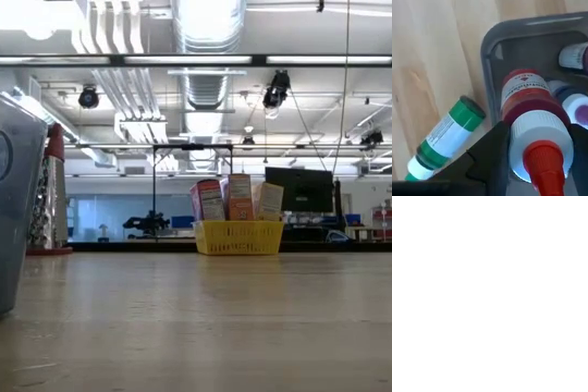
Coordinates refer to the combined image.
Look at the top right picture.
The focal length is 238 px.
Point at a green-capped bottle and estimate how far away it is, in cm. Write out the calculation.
Position in the image: (445, 137)
Edges: (430, 132), (454, 153)
Span in the image = sqrt((454 - 430)**2 + (153 - 132)**2) = 32 px
Real span ~ 3.3 cm
Distance = focal length * real span / span in the image = 238 * 3.3 / 32 = 24.5 cm
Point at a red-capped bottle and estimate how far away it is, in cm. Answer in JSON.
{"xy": [533, 133], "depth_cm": 9.0}
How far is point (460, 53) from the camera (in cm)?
26.1
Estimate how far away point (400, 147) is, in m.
0.267
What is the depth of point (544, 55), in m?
0.277
